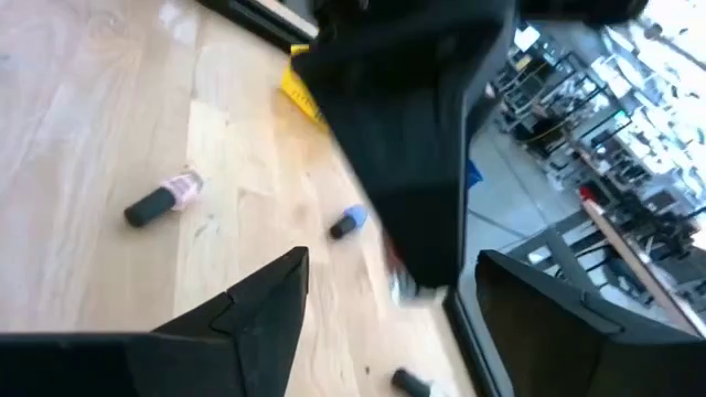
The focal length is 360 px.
**Question:** Tell me how far the end effector's fingertips are from the black cap seen at <158, 202>. A rough figure will do. Say it as you would aloud.
**Answer:** twenty centimetres

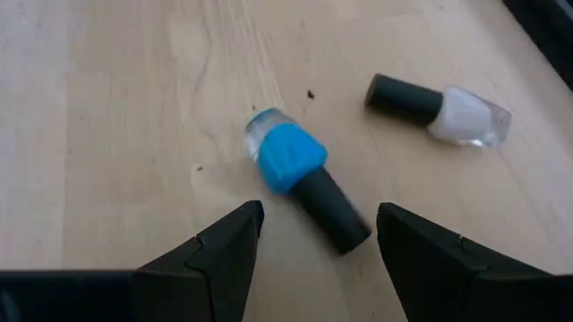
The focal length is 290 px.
**Question:** Tell me how far the end effector's fingertips are from the black cap seen at <405, 99>. A rough figure will do. Say it as you would aloud.
**Answer:** seven centimetres

